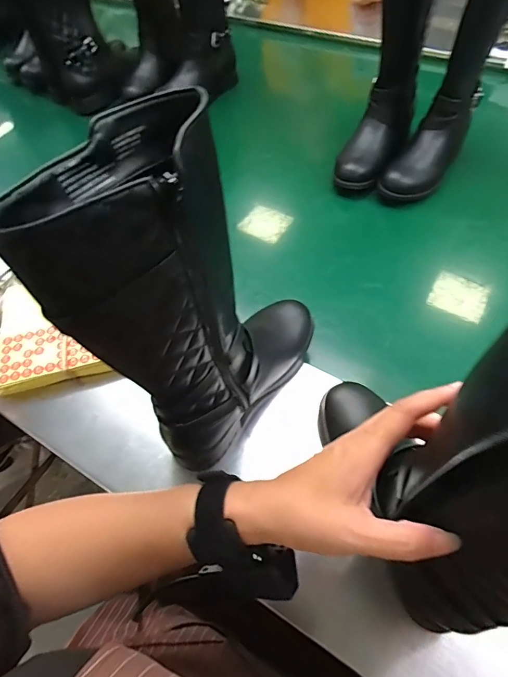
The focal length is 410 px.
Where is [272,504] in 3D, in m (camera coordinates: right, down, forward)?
(0.012, 0.108, 0.265)

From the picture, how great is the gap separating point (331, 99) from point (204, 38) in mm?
772

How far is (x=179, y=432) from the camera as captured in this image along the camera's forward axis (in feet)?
1.265

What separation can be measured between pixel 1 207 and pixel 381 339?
1.506 feet

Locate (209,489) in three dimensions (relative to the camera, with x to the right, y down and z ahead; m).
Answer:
(-0.032, 0.107, 0.288)

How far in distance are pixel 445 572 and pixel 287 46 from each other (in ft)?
5.071

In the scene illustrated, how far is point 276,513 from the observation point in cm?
26.0

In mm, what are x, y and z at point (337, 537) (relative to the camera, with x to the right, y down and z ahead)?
(48, 116, 238)

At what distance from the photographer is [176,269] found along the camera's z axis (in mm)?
247

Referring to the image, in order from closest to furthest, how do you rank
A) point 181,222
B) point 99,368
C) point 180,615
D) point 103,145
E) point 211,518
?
point 181,222, point 103,145, point 211,518, point 180,615, point 99,368

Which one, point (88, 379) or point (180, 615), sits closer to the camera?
point (180, 615)

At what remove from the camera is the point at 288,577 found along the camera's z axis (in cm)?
29.3

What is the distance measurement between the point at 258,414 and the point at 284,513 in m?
0.239

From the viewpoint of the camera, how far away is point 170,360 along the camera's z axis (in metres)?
0.303

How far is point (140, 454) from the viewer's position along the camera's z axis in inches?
17.59

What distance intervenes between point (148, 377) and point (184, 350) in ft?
0.114

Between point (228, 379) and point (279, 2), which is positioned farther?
point (279, 2)

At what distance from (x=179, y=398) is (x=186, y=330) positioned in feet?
0.245

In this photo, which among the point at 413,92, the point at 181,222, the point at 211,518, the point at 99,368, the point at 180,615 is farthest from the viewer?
the point at 413,92

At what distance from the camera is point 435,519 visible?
0.244 metres

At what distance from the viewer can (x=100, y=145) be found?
24.6 centimetres

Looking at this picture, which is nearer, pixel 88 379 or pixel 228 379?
pixel 228 379

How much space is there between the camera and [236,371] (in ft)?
1.287
